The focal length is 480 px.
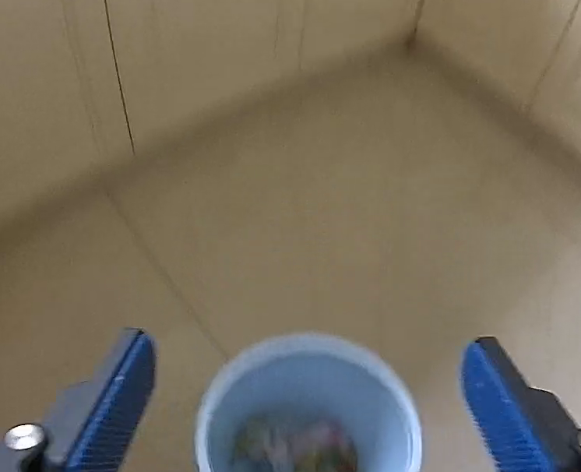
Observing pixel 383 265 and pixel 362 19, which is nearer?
pixel 383 265

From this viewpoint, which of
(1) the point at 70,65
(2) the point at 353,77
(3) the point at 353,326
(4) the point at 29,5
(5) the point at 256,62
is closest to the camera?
(4) the point at 29,5

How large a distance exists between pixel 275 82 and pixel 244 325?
54.3 cm

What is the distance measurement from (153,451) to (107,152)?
0.532 meters

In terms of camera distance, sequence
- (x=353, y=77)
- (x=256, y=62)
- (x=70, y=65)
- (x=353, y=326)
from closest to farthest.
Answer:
1. (x=70, y=65)
2. (x=353, y=326)
3. (x=256, y=62)
4. (x=353, y=77)

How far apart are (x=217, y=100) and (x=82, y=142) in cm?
29.5

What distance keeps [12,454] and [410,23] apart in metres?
1.345

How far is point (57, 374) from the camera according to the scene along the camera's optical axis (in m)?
0.720

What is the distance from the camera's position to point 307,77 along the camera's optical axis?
43.29 inches

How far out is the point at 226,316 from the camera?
808 mm

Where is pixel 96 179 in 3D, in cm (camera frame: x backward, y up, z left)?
(-90.4, 10.8, 38.4)

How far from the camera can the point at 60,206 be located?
87.7 cm

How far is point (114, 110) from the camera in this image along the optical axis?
0.797 meters

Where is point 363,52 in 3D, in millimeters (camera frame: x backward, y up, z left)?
(-1168, 466, -184)

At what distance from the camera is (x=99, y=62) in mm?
701

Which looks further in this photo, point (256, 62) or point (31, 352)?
point (256, 62)

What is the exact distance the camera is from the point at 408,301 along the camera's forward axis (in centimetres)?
84.7

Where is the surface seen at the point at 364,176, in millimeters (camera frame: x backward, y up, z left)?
(-1005, 124, -154)

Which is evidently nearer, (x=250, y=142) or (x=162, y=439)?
(x=162, y=439)

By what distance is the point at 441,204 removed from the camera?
978 millimetres

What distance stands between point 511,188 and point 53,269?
97.1 cm

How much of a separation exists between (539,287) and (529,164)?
1.120 ft

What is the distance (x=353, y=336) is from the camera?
805 mm
